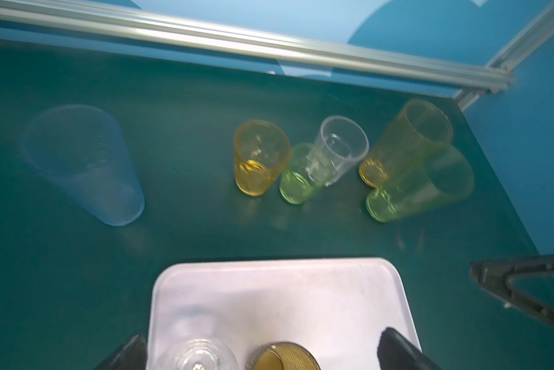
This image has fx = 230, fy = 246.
To drag the tray @ (x=322, y=304) across to the pale blue tumbler, does it go up or down in the image? Up
As seen from the wrist camera, should the pale blue tumbler be pushed left or right so that it lines up with the gripper? Right
Which way — left or right — should the gripper slide to avoid the tray @ (x=322, y=304)? Left
